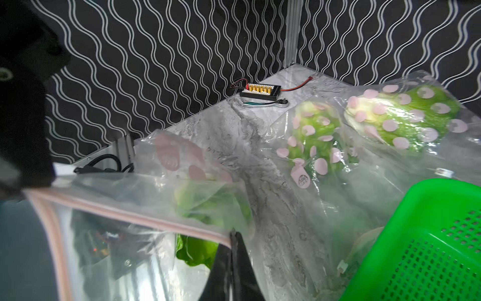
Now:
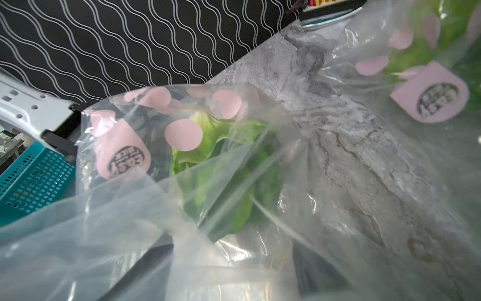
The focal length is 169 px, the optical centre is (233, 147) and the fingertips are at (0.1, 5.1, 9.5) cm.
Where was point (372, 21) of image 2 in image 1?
[281, 127]
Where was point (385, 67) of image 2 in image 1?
[287, 155]
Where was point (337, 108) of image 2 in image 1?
[267, 167]
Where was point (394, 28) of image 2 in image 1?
[289, 135]
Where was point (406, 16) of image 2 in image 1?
[293, 131]
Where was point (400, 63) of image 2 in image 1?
[292, 154]
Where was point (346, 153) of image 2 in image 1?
[274, 194]
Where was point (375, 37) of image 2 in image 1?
[282, 136]
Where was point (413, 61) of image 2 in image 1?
[297, 154]
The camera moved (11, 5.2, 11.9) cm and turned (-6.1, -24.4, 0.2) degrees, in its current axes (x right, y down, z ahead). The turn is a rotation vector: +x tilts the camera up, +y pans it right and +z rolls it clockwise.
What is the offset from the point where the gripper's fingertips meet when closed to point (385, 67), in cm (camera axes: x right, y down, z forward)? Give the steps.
Match in image 1: (287, 155)
Lens distortion: small, but non-square pixels can throw off triangulation
Estimated depth ≈ 16.9 cm
Right of the camera ≈ 15.3 cm
Down from the camera ≈ -7.5 cm
Offset = (right, down, depth) - fingertips = (15.3, -7.5, 16.9) - (0.1, 5.1, 9.5) = (15.2, -12.6, 7.4) cm
Between the fingers? no
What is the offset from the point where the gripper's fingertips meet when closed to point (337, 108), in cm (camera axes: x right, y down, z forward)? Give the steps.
Match in image 1: (267, 167)
Lens distortion: small, but non-square pixels can throw off triangulation
Estimated depth ≈ 22.7 cm
Right of the camera ≈ 14.0 cm
Down from the camera ≈ -4.9 cm
Offset = (right, down, depth) - fingertips = (14.0, -4.9, 22.7) - (0.1, 5.1, 9.5) = (13.9, -10.0, 13.2) cm
Between the fingers? no
